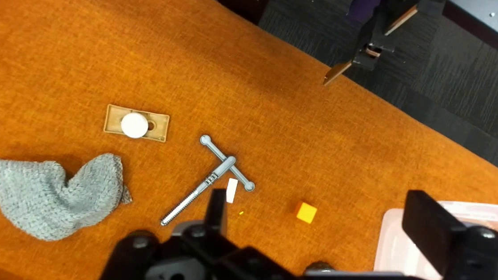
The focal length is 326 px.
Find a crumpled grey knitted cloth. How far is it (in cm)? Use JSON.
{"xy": [48, 200], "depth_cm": 43.7}
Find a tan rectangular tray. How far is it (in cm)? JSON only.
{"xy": [161, 132], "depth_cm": 52.1}
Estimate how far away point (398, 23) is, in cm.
26.6
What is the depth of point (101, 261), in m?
0.52
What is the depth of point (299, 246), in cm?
52.7
